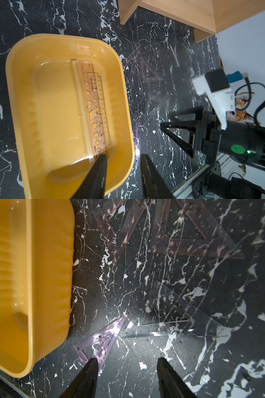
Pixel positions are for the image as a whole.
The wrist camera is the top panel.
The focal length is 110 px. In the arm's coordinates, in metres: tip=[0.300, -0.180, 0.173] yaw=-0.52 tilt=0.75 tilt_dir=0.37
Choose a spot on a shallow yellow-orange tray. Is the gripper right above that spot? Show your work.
Shallow yellow-orange tray: pixel (21, 96)
Going straight down, the gripper lands at: (86, 129)
Offset right in the picture ≈ -0.098 m
Offset up in the picture ≈ 0.059 m
Picture right, in the arm's axes = (cos(yaw), sin(yaw)) = (cos(-0.52), sin(-0.52)) = (0.868, -0.497)
Picture up, in the arm's axes = (-sin(yaw), cos(yaw)) = (0.497, 0.868)
Move = offset right × picture right + offset up × picture up = -0.098 × (0.868, -0.497) + 0.059 × (0.497, 0.868) = (-0.056, 0.100) m
Target = tip + move = (0.300, -0.180) + (-0.056, 0.100) = (0.244, -0.080) m
Length of the move = √((-0.056)² + 0.100²) = 0.115 m
Lined up (within 0.02 m)? 0.115 ≥ 0.02, so no
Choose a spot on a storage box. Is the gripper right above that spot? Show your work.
Storage box: pixel (24, 112)
Going straight down, the gripper lands at: (86, 129)
Offset right in the picture ≈ -0.094 m
Offset up in the picture ≈ 0.038 m
Picture right, in the arm's axes = (cos(yaw), sin(yaw)) = (cos(-0.52), sin(-0.52)) = (0.868, -0.497)
Picture up, in the arm's axes = (-sin(yaw), cos(yaw)) = (0.497, 0.868)
Move = offset right × picture right + offset up × picture up = -0.094 × (0.868, -0.497) + 0.038 × (0.497, 0.868) = (-0.063, 0.080) m
Target = tip + move = (0.300, -0.180) + (-0.063, 0.080) = (0.237, -0.100) m
Length of the move = √((-0.063)² + 0.080²) = 0.102 m
Lined up (within 0.02 m)? 0.102 ≥ 0.02, so no
